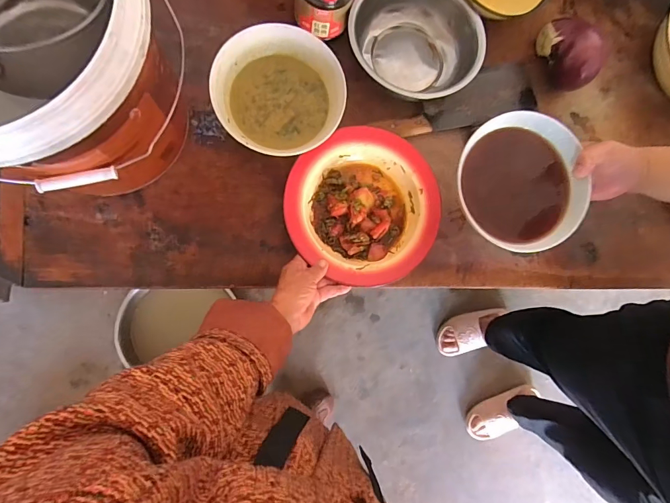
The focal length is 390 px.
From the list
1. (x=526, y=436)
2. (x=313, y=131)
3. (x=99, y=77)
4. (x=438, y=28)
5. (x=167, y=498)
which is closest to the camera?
(x=167, y=498)

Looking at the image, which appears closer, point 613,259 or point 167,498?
point 167,498

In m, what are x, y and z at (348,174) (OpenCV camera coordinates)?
(0.021, -0.119, 0.594)

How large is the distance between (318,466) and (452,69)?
1.914 ft

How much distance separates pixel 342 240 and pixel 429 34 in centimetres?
35.8

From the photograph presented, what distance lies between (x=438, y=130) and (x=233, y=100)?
0.319m

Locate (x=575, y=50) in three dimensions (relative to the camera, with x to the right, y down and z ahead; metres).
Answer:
(0.365, -0.305, 0.577)

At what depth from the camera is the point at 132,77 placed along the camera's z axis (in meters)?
0.344

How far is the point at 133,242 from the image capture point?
1.834 feet

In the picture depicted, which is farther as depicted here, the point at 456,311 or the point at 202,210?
the point at 456,311

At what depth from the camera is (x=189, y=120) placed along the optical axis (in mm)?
564

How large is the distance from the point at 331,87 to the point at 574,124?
426 millimetres

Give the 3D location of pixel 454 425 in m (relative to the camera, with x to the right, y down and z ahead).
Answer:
(0.375, 0.543, 1.197)

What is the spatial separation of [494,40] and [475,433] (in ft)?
3.479

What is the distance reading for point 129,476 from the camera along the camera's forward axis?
18.5 cm

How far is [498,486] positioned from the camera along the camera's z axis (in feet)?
3.909

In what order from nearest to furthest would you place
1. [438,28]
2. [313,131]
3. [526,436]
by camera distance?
[313,131] → [438,28] → [526,436]

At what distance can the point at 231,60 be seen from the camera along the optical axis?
20.23 inches

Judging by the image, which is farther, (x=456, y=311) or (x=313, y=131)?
(x=456, y=311)

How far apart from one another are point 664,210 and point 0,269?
1.041 meters

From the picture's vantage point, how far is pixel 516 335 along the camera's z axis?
0.977 m

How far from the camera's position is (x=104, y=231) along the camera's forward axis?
549 mm

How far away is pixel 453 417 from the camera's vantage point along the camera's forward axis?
1199mm
